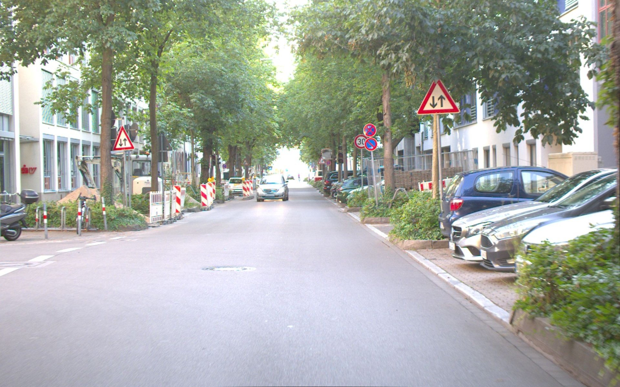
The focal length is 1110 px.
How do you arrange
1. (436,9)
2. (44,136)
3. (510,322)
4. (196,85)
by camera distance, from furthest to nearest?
1. (196,85)
2. (44,136)
3. (436,9)
4. (510,322)

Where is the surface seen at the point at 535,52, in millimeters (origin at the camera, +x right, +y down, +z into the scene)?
(4329, -2586, 21044)

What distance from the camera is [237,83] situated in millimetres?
57030

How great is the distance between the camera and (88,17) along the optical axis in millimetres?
28707

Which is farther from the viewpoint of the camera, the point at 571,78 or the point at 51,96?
the point at 51,96

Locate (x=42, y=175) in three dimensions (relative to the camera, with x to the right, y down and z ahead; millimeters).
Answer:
(-12009, -647, 49987)

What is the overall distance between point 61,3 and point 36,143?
19.8 m

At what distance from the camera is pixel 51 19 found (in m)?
28.2

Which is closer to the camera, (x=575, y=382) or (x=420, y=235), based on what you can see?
(x=575, y=382)

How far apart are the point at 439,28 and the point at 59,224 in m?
15.4

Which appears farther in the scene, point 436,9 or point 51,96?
point 51,96

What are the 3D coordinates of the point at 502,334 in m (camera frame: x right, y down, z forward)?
(1.86, 1.38, 10.58)

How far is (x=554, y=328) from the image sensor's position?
9277 millimetres

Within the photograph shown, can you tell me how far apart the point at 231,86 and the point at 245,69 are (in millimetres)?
2484

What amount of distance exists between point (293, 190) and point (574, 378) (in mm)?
59298

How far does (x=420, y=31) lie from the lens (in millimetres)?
20480

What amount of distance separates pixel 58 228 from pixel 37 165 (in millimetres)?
19629

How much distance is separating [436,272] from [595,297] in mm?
8370

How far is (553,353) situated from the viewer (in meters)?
9.16

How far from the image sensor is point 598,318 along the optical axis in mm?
8530

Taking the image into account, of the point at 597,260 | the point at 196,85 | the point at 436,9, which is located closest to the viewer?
the point at 597,260

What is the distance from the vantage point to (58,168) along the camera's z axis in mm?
52604

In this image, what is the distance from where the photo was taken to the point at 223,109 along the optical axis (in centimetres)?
5658
